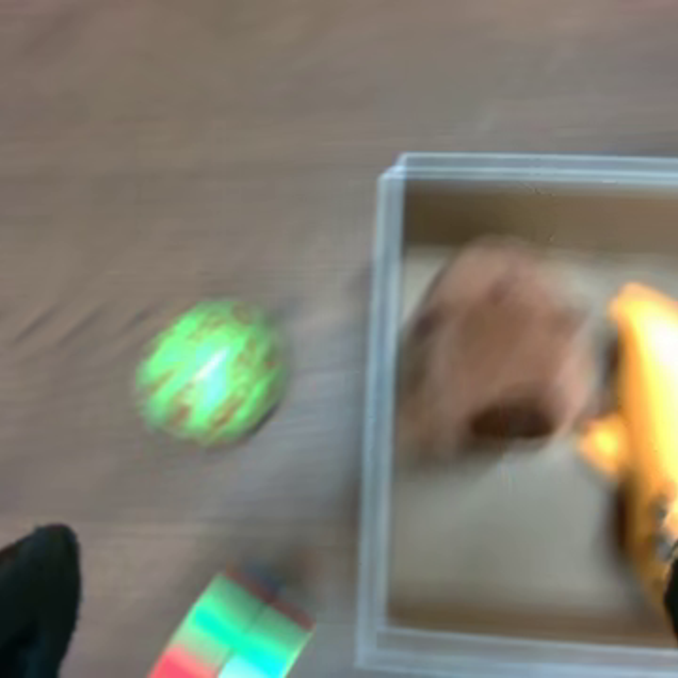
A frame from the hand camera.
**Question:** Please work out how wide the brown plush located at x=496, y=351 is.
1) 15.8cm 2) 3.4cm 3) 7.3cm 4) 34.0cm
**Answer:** 3) 7.3cm

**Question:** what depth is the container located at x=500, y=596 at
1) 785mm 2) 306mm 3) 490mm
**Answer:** 2) 306mm

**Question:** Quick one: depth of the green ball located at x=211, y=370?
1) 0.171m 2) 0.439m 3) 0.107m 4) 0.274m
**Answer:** 4) 0.274m

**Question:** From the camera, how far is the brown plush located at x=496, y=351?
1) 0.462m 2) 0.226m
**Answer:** 2) 0.226m

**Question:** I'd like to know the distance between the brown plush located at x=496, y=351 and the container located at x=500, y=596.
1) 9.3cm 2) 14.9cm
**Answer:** 2) 14.9cm

